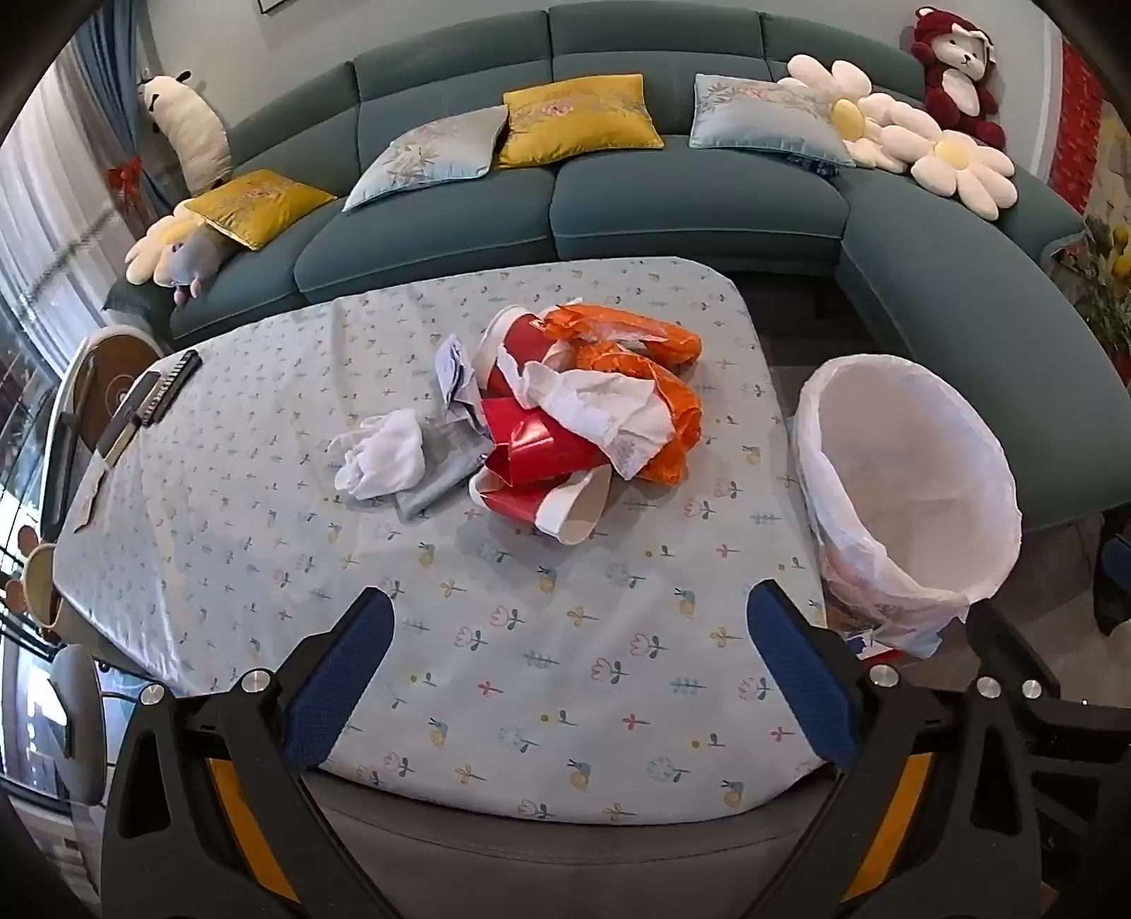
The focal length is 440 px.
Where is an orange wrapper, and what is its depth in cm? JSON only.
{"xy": [665, 343], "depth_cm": 34.6}
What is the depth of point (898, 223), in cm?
63.5
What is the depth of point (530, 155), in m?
0.91
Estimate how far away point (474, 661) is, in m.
0.27
